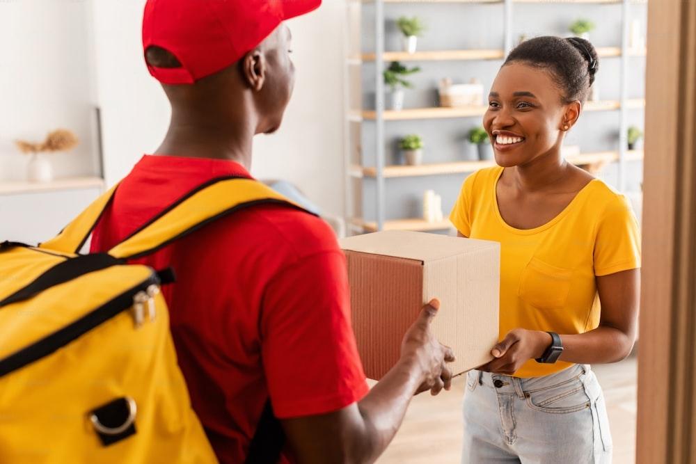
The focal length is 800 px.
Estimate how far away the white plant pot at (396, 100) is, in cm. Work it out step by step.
Opposite edges: (396, 87), (396, 110)
Physical span ≈ 14.8 cm
Span in the image = 110 − 87 = 23 px
Depth = focal length × physical span ÷ span in the image = 800 × 14.8 ÷ 23 = 514.8 cm
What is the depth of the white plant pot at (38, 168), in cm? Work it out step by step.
Opposite edges: (40, 153), (40, 182)
Physical span ≈ 16.1 cm
Span in the image = 182 − 153 = 29 px
Depth = focal length × physical span ÷ span in the image = 800 × 16.1 ÷ 29 = 444.1 cm
